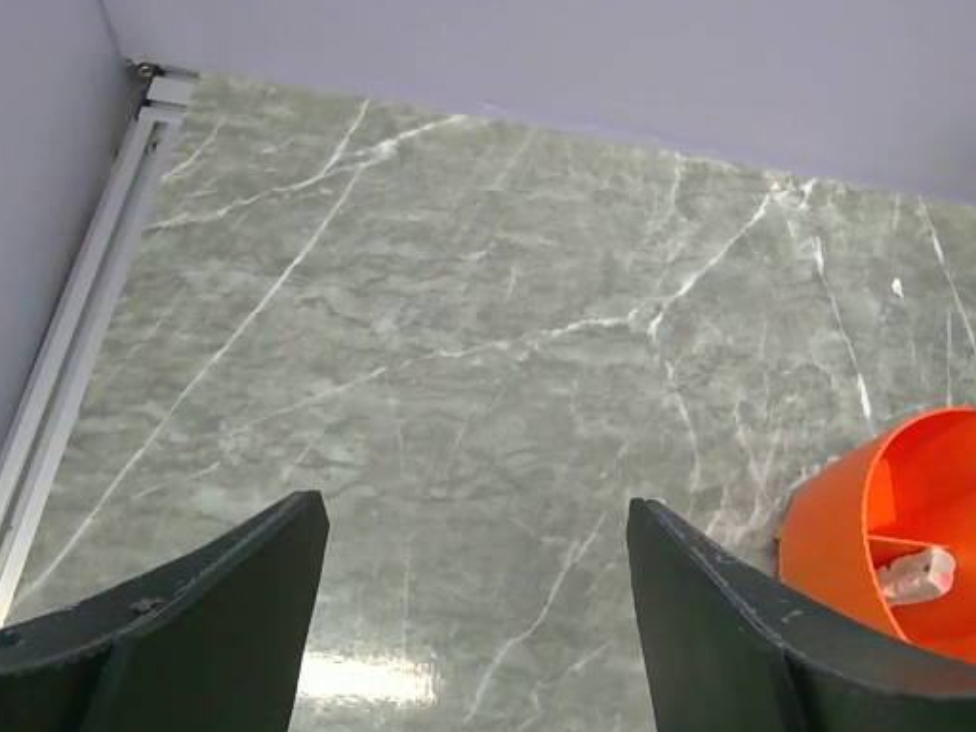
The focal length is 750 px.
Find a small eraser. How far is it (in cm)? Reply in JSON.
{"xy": [912, 572], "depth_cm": 33.1}
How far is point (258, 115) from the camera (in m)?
0.499
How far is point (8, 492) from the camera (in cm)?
39.1
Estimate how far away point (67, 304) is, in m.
0.438
